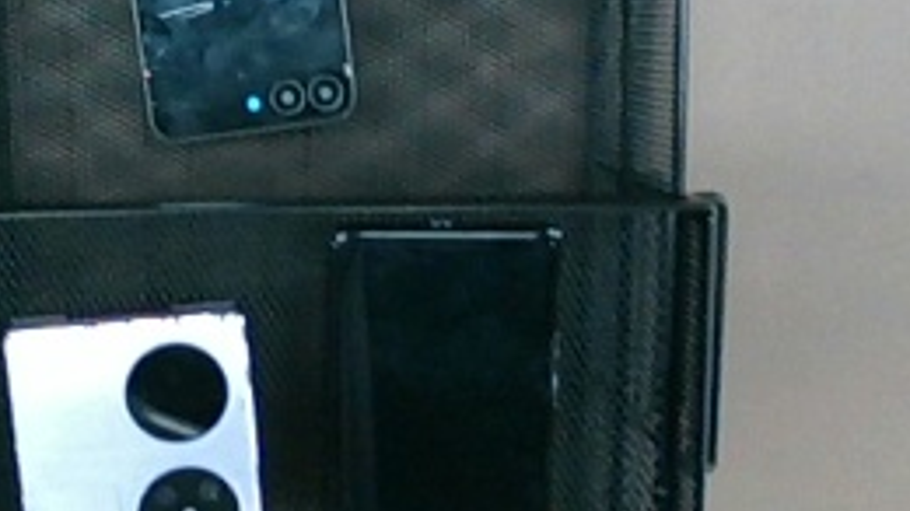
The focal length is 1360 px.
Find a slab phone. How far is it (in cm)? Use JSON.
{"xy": [446, 456], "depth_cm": 43.0}
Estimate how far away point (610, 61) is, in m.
0.55
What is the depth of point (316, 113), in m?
0.47
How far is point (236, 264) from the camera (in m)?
0.43
